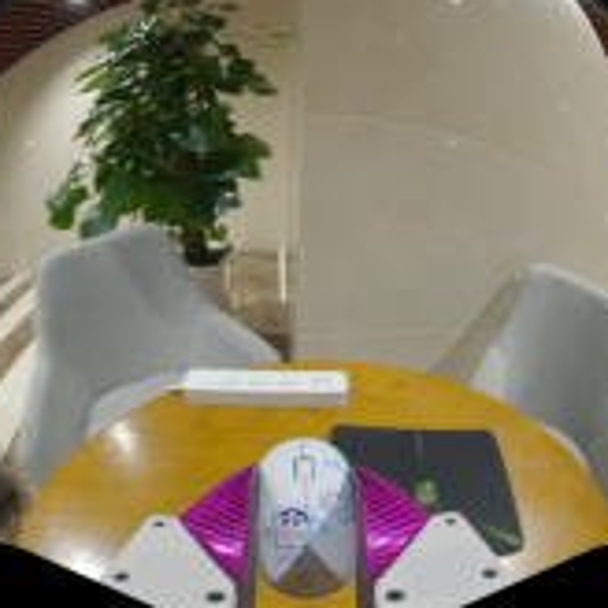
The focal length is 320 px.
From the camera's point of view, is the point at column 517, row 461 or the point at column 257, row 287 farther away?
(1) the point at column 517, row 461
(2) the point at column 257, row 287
(2)
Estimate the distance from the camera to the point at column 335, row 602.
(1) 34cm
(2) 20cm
(2)
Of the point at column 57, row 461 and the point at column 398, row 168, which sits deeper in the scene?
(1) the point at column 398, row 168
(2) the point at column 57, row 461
(1)
